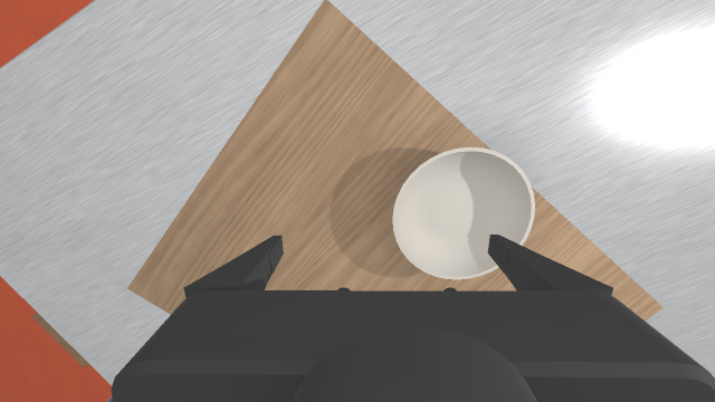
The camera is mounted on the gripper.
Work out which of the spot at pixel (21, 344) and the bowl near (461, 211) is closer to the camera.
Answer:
bowl near (461, 211)
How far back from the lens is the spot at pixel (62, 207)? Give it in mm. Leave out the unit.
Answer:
283
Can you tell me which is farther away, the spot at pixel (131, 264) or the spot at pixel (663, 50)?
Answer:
spot at pixel (131, 264)
